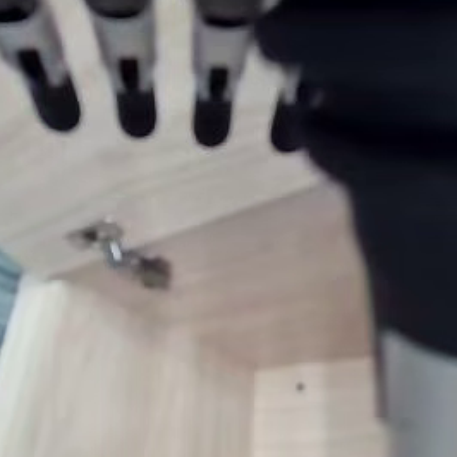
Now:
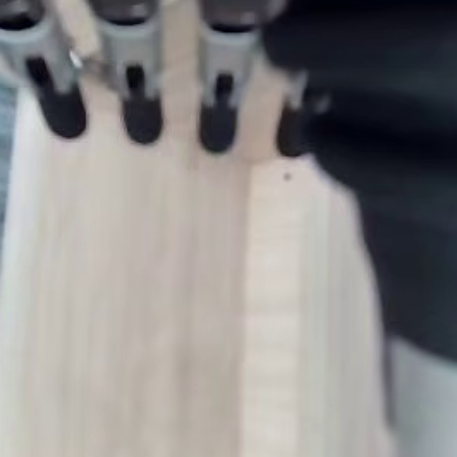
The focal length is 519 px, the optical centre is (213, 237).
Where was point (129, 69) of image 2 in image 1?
on the gripper
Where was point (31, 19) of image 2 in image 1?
on the gripper
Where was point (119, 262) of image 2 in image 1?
out of view
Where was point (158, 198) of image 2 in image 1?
[163, 408]
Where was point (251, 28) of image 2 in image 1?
on the gripper
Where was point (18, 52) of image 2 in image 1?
on the gripper
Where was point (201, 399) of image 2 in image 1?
out of view
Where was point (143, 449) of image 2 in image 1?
out of view
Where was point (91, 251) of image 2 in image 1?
out of view
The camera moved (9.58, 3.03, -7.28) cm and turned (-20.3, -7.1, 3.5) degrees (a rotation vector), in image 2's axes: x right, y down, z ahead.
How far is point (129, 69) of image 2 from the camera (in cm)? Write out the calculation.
Same point in image 1: it moves with the camera, so can't triangulate
Estimated depth ≈ 12.8 cm
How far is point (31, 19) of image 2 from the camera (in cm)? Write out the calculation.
Same point in image 1: it moves with the camera, so can't triangulate
Estimated depth ≈ 10.5 cm
